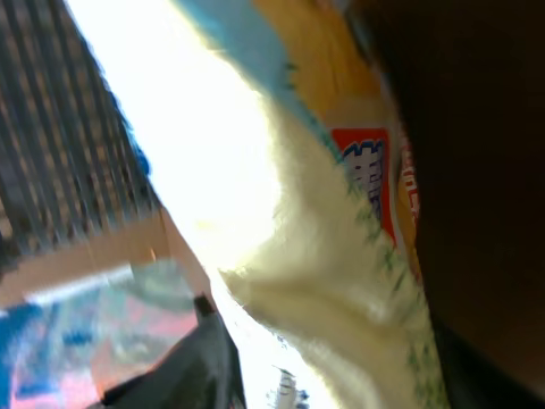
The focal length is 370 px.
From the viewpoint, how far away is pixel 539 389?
10.7 centimetres

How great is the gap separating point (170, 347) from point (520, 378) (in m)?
1.145

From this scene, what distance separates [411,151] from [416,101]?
1.8 cm

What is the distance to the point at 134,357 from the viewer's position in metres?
1.099

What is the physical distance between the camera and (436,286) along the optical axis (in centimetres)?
13.7

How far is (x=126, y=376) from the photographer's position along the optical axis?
1.103m

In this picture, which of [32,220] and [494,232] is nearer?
[494,232]

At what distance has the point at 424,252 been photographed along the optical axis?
0.457 ft

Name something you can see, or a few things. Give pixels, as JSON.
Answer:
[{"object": "bag", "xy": [319, 227]}]

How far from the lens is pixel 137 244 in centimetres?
101.1

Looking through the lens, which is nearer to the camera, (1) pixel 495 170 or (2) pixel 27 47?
(1) pixel 495 170

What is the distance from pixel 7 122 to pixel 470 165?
55.6cm

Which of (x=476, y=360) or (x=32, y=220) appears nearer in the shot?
(x=476, y=360)

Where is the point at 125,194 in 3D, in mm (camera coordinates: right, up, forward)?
(-222, 15, 582)

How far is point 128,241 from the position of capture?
3.284 ft

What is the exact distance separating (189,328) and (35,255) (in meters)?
0.657

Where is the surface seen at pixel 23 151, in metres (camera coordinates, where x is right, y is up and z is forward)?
(-0.323, 0.069, 0.505)

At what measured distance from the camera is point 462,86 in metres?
0.107
